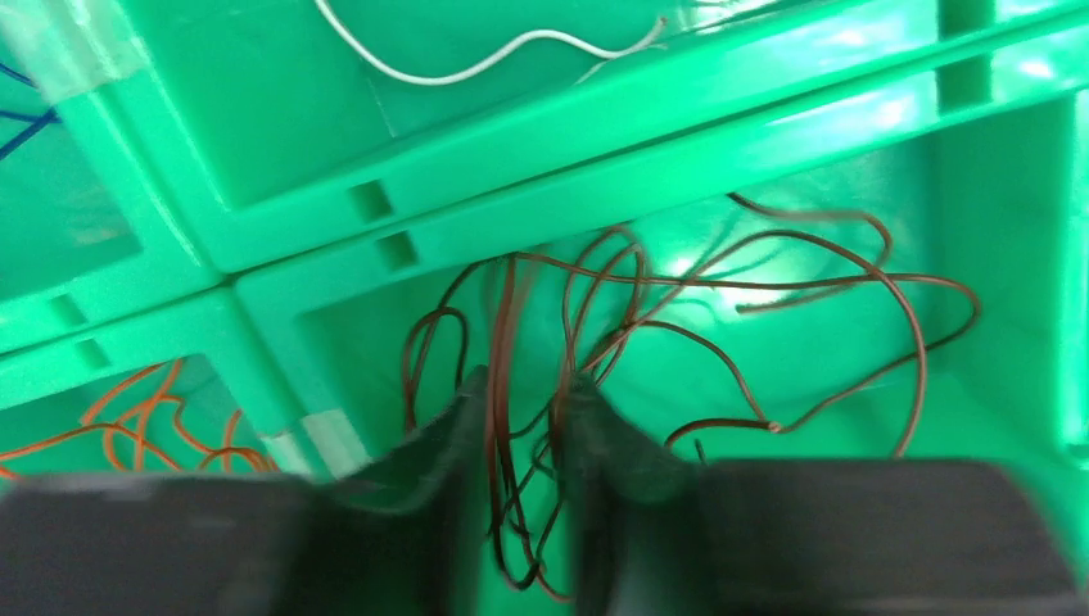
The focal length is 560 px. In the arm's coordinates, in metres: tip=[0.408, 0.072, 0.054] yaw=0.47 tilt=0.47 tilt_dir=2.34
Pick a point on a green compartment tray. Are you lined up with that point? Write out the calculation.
Green compartment tray: pixel (100, 259)
Going straight down, the gripper lands at: (549, 323)
Offset right in the image ~ -0.084 m
Offset up in the image ~ 0.042 m
Image right, in the arm's axes = (cos(yaw), sin(yaw)) = (cos(0.47), sin(0.47)) = (0.892, 0.453)
Image up, in the arm's axes = (-sin(yaw), cos(yaw)) = (-0.453, 0.892)
Move = offset right * image right + offset up * image up = -0.084 * (0.892, 0.453) + 0.042 * (-0.453, 0.892) = (-0.094, -0.001) m
Goal = tip + move = (0.408, 0.072) + (-0.094, -0.001) = (0.314, 0.071) m
Distance to move = sqrt((-0.094)**2 + (-0.001)**2) = 0.094 m
Lined up (within 0.02 m)? 0.094 >= 0.02, so no
